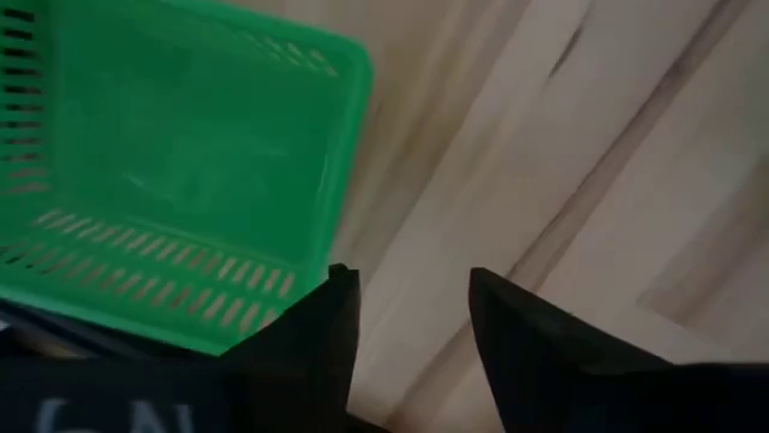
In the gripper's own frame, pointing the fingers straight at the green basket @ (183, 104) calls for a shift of 9 cm to the left and 5 cm up.
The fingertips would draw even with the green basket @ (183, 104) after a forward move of 6 cm.
